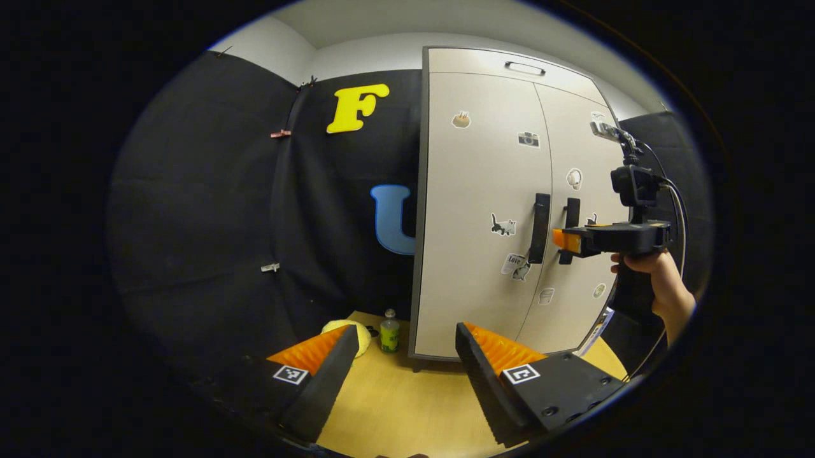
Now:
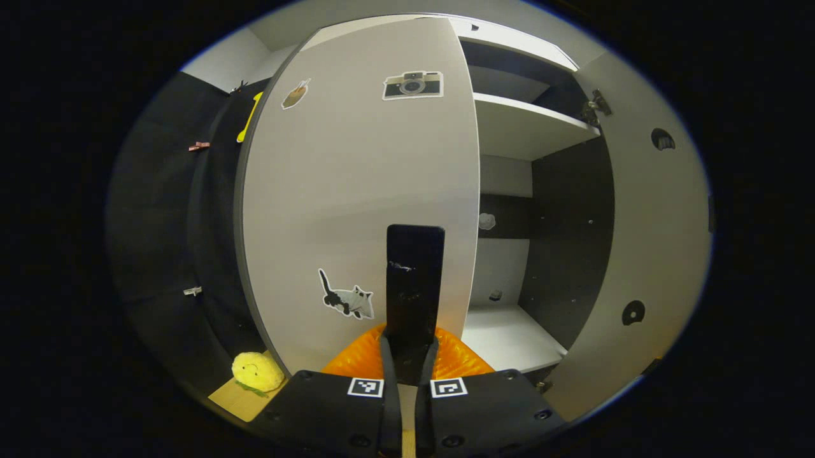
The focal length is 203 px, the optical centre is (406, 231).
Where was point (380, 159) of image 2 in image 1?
[520, 170]
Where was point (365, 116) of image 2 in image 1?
[512, 151]
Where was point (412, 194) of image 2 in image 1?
[531, 184]
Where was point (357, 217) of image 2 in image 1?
[512, 191]
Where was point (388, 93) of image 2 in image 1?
[519, 140]
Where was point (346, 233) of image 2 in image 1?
[508, 197]
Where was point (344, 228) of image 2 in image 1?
[507, 195]
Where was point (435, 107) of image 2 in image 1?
[537, 150]
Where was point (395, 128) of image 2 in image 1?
[524, 158]
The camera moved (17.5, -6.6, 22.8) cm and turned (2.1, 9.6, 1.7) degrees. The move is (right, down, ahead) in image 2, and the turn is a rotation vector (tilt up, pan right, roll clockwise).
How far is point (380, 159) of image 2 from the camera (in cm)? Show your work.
In image 1: (520, 170)
Lens distortion: too large to triangulate
Depth by eye ≈ 14.0 cm
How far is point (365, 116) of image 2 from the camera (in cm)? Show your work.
In image 1: (512, 151)
Lens distortion: too large to triangulate
Depth by eye ≈ 13.7 cm
